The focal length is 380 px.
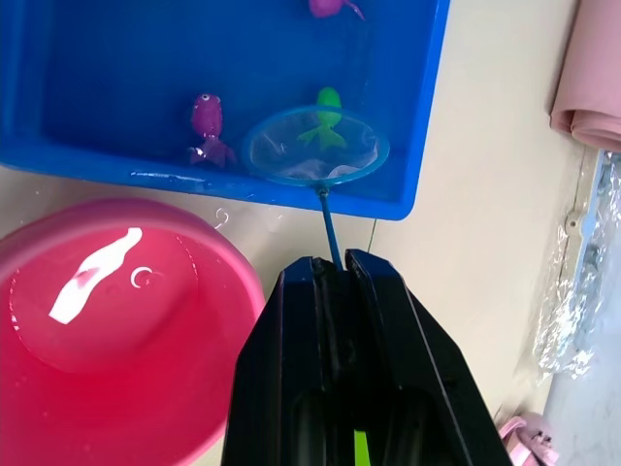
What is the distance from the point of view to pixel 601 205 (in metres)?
0.444

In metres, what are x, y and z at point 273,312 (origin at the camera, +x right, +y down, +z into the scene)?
(-0.007, 0.015, 0.068)

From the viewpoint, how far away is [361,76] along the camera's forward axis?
0.734 feet

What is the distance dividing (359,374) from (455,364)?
16 mm

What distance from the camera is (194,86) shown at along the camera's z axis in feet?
0.591

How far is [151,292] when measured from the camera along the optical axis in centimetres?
18.7

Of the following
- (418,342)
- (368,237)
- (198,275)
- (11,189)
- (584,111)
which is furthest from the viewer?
(584,111)

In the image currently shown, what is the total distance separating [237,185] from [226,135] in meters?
0.038

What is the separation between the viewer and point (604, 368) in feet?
1.697

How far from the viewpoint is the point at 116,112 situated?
0.527 ft

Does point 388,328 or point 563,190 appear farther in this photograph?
point 563,190

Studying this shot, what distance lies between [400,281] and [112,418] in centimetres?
15.5

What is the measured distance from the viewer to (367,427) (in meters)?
0.061

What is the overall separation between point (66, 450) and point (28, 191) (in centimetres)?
9.9

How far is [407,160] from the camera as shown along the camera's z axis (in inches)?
8.43

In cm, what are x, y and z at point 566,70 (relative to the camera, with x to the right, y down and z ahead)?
(25.3, -15.8, 37.2)

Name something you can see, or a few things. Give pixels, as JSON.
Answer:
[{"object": "green fish", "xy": [324, 122]}]

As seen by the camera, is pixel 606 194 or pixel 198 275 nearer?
pixel 198 275
